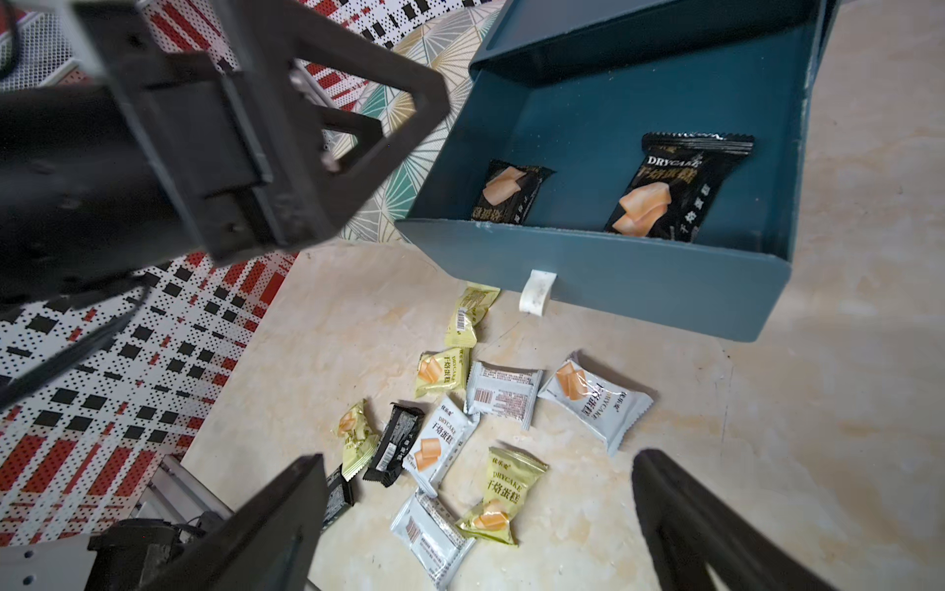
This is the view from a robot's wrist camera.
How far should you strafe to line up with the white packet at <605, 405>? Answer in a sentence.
The lateral move that lines the hand up with the white packet at <605, 405> is 4.4 inches right.
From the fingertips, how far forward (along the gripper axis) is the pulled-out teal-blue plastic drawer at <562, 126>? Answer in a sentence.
Counting only the direction the gripper points, the pulled-out teal-blue plastic drawer is ahead of the jaw tips by 8.5 inches.
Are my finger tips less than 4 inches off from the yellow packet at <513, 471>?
No.
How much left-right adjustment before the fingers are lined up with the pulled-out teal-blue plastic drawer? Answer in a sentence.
Lining my fingers up with the pulled-out teal-blue plastic drawer takes a sideways move of 2.5 inches right.
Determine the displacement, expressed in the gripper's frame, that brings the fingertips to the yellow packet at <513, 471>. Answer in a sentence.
The hand-frame displacement from the fingertips to the yellow packet at <513, 471> is 1.3 inches right, 6.9 inches down and 5.2 inches forward.
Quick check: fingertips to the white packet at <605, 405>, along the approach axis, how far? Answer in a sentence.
Counting only the direction the gripper points, the white packet at <605, 405> is ahead of the jaw tips by 6.0 inches.
